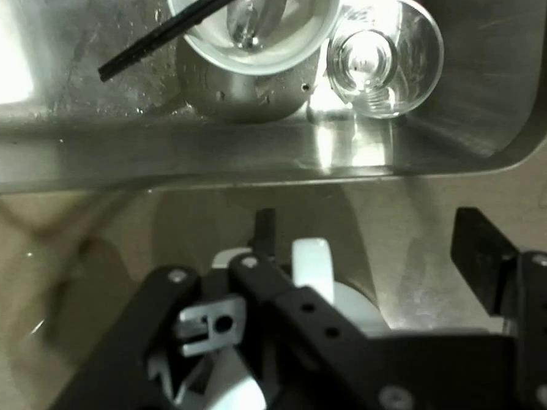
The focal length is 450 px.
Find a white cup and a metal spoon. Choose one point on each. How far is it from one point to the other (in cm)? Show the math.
White cup: at (286, 38), depth ~ 34.4 cm
Metal spoon: at (256, 10), depth ~ 33.1 cm
Gap across the image ~ 2.8 cm
Depth gap = 34.4 - 33.1 = 1.3 cm
Distance = sqrt(gap across the image**2 + depth gap**2) = sqrt(2.8**2 + 1.3**2) = 3.1 cm
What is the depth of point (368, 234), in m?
0.20
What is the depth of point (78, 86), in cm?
35.6
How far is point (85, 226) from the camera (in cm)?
19.6
